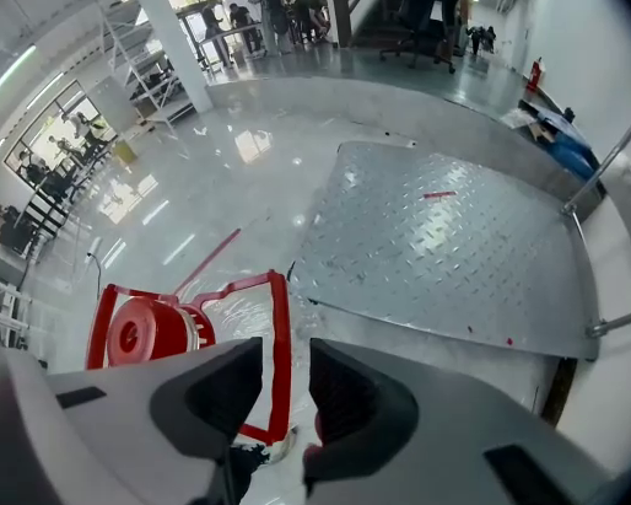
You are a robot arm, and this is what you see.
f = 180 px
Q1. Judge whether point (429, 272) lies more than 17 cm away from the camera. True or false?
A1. true

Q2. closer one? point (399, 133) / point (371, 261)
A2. point (371, 261)

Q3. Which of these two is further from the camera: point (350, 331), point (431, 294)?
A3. point (350, 331)

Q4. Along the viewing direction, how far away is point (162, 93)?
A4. 213.6 cm

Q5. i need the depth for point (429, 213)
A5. 48.8 cm

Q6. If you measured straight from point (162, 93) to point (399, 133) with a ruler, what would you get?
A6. 423.5 cm

